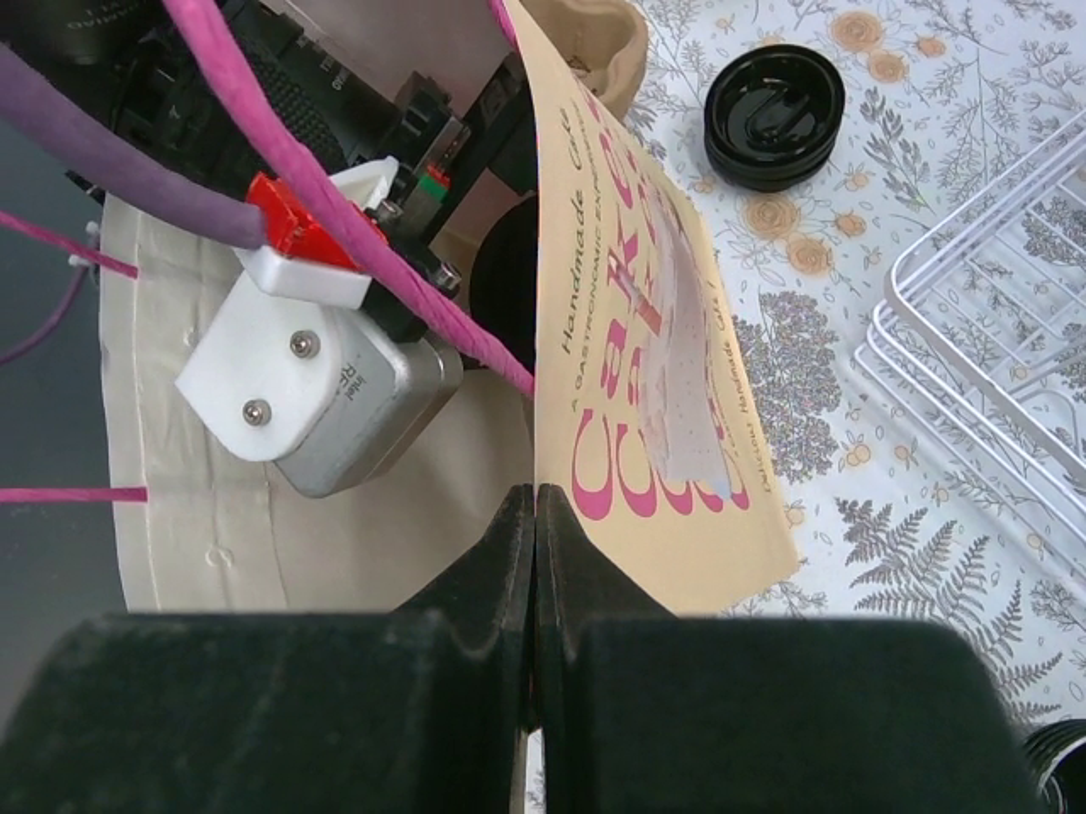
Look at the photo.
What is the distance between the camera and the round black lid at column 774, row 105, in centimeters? 45.8 cm
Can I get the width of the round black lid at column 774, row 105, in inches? 3.4 in
